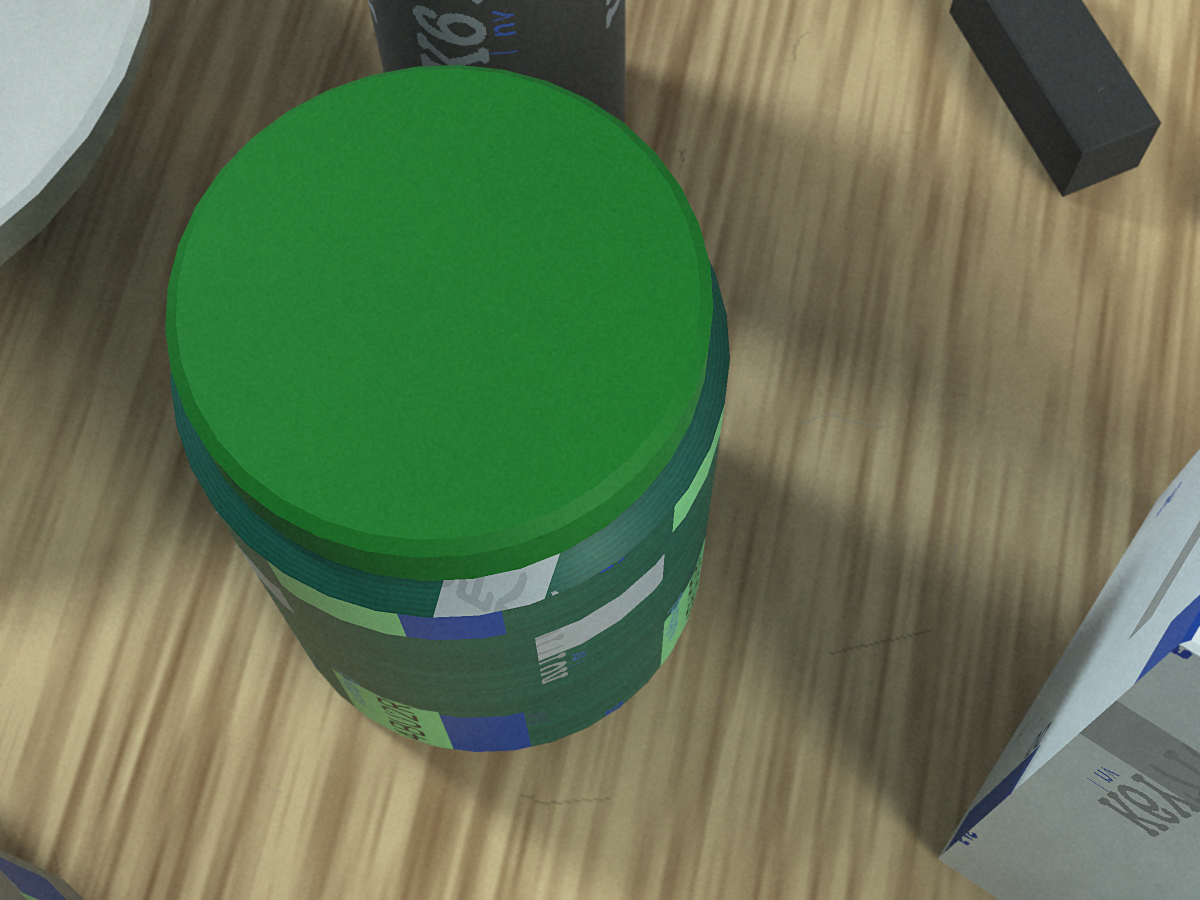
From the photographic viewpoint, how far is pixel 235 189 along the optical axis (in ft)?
0.874

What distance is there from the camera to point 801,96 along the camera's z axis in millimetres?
415

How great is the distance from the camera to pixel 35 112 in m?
0.408

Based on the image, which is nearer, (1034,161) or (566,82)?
(566,82)

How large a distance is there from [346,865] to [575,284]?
0.486 ft

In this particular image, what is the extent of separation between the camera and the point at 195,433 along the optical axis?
27.0 centimetres

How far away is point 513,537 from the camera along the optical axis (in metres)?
0.247

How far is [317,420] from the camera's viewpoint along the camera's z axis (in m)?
0.252

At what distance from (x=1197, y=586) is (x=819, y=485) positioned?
0.545 feet

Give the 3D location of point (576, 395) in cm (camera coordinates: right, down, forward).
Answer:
(-0.3, -0.8, 25.3)

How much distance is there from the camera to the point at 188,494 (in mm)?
380

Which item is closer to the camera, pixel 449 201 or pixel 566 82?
pixel 449 201

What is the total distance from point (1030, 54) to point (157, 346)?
0.680 feet

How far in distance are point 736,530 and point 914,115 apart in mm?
113

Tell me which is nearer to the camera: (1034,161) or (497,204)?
(497,204)

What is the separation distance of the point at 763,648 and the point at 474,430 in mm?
133

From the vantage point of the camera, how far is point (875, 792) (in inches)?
13.95

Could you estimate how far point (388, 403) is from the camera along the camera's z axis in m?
0.253

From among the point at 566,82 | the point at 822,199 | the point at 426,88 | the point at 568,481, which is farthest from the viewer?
the point at 822,199

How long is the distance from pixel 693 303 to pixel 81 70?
8.11 inches

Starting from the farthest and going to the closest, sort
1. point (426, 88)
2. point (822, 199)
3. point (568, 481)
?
point (822, 199) → point (426, 88) → point (568, 481)

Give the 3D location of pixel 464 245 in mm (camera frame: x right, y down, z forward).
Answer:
(-20, -31, 262)

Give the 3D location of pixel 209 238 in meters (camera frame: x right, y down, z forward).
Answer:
(-0.059, -0.032, 0.263)
